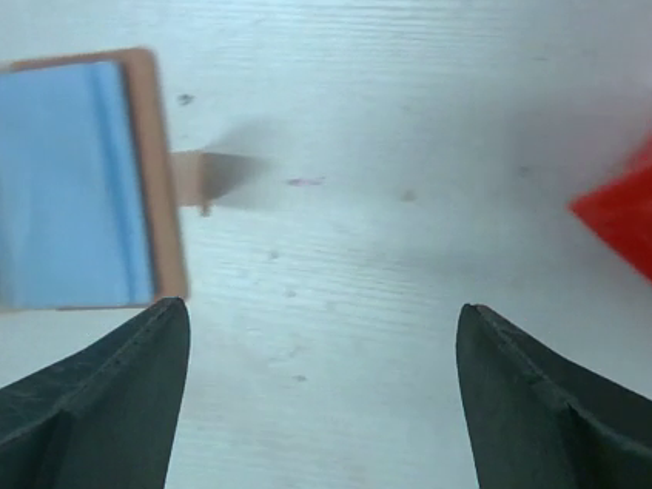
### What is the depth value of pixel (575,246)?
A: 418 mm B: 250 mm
B

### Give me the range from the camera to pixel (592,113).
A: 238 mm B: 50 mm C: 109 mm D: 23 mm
A

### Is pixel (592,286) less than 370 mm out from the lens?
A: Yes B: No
A

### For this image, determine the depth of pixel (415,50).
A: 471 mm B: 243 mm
B

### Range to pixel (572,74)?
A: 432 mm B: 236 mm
B

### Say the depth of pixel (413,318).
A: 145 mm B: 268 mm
B

